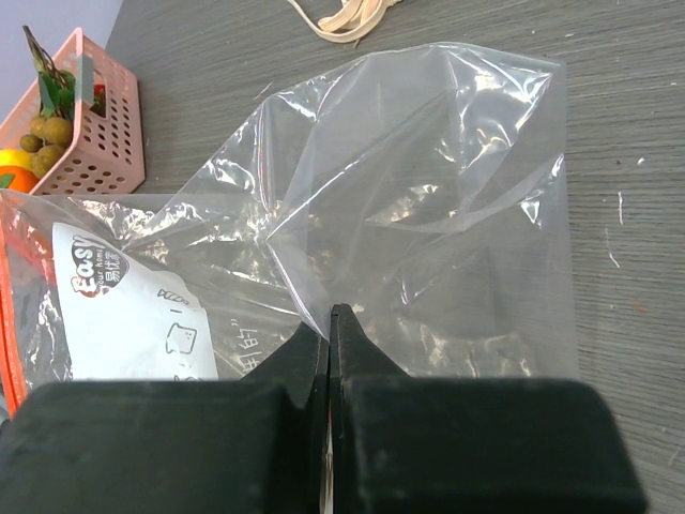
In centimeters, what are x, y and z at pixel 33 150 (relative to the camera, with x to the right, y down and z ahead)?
(-35.5, -13.0, 48.6)

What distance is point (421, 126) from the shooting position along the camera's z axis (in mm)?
241

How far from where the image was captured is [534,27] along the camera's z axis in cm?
25.5

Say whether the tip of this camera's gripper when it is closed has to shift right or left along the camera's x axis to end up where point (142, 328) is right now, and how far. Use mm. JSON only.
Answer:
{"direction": "left", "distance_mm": 68}

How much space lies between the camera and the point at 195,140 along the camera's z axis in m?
0.438

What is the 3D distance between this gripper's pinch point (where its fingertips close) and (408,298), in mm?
84

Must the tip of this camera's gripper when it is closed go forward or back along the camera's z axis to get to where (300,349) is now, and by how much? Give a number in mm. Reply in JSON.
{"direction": "back", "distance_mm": 50}

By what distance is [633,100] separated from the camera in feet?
0.700

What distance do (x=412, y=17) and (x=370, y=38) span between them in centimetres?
3.6

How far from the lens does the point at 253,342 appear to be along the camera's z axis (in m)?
0.167

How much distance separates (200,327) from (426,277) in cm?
12.1

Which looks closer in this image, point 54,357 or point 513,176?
point 54,357

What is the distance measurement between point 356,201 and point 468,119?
0.082 m

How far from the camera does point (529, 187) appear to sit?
22.6 centimetres

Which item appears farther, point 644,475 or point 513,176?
point 513,176

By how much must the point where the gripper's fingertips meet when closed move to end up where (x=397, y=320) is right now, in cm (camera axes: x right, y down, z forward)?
(3.4, 1.3, 7.3)

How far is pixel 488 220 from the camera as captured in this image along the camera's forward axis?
228mm

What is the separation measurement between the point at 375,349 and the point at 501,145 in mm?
181

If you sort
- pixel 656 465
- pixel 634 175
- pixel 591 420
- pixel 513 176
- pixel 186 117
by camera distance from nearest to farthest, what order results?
pixel 591 420 → pixel 656 465 → pixel 634 175 → pixel 513 176 → pixel 186 117

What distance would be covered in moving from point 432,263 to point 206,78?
366mm

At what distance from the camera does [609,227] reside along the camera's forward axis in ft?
0.667

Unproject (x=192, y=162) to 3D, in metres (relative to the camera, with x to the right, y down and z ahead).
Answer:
(-0.148, -0.102, 0.429)

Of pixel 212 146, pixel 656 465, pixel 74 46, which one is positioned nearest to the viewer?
pixel 656 465

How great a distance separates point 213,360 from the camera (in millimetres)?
153

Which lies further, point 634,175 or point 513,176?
point 513,176

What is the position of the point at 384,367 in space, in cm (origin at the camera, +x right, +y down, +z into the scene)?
(1.0, 2.2, 8.7)

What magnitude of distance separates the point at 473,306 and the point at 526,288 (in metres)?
0.028
